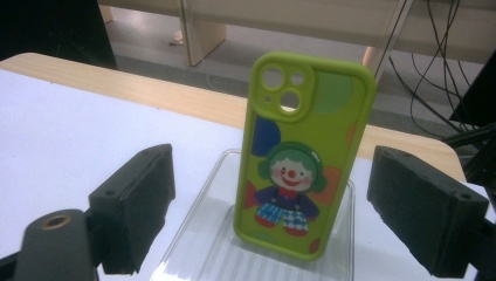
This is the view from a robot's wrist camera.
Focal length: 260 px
### Does the width of the lime-green phone case seen at (304, 155) exceed 100 millimeters?
no

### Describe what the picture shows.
A green phone case decorated with a cartoon clown stands upright in a clear tray on a white-topped table, with dark gripper jaws on either side and cables in the background.

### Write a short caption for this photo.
Clown phone case between gripper jaws

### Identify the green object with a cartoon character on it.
It is a phone case.

